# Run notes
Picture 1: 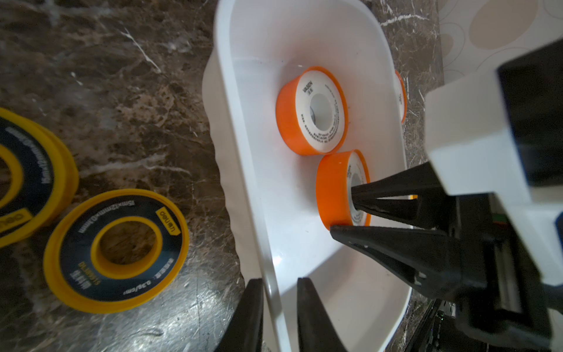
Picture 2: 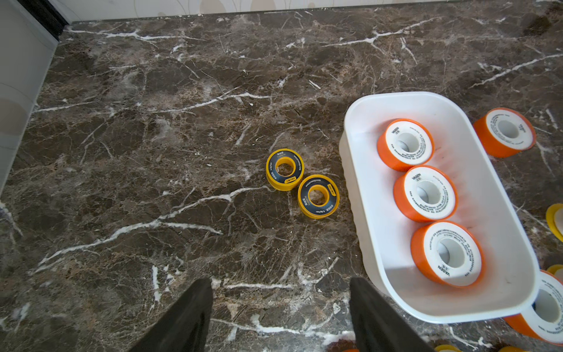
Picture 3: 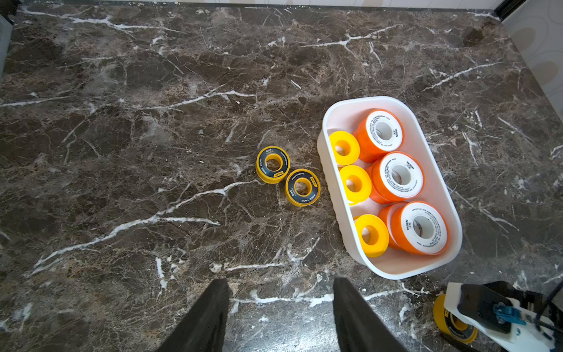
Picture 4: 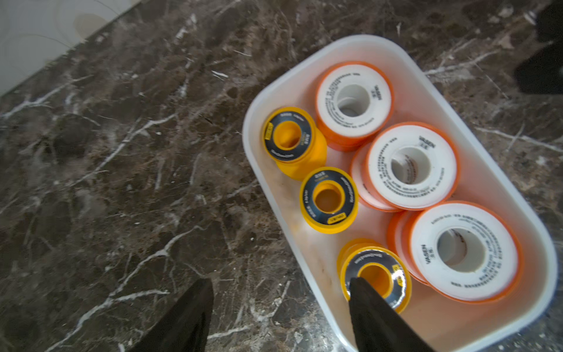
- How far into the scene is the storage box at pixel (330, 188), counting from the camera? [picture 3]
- 12.2 in
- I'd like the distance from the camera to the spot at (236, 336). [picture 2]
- 8.9 in
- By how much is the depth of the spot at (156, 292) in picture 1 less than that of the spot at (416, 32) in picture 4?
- 5.1 in
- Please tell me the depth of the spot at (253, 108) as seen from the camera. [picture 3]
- 14.1 in
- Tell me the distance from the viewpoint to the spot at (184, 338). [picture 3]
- 2.4 in
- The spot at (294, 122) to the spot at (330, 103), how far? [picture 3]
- 3.4 in
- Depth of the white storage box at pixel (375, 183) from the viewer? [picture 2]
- 11.4 in
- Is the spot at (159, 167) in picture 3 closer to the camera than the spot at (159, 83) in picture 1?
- No
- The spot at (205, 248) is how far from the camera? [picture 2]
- 10.1 in
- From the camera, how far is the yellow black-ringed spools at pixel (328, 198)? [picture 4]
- 7.7 in
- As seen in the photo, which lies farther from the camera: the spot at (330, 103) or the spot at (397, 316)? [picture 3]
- The spot at (330, 103)
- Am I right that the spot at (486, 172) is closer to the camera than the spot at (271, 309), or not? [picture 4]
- Yes
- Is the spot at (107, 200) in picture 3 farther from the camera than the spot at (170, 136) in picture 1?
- Yes
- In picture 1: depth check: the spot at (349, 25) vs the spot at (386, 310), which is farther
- The spot at (386, 310)
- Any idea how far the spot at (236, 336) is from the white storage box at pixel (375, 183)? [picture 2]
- 10.1 in
